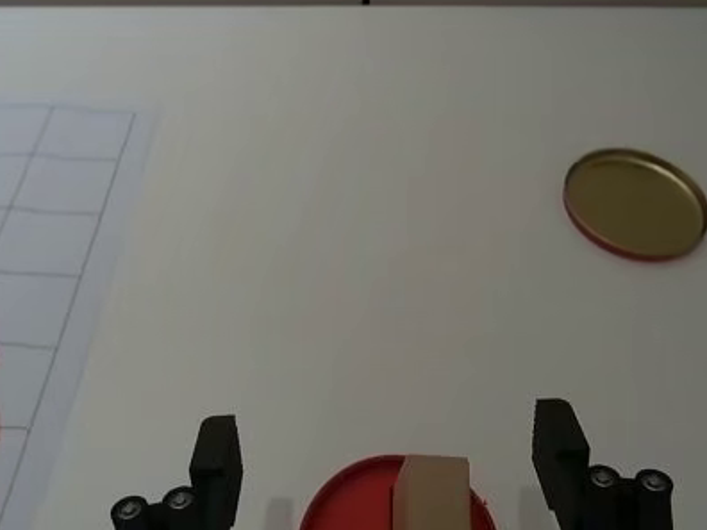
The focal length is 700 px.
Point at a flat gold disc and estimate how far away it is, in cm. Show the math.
Location: (636, 202)
Edges: (568, 171), (702, 238)
Apparent size = √((702 - 568)² + (238 - 171)²) = 150 px
True size ≈ 6.8 cm
Depth = focal length × true size / apparent size = 700 × 6.8 / 150 = 31.7 cm
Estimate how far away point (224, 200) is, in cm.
31.8
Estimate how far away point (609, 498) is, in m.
0.15
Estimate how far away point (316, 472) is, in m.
0.26
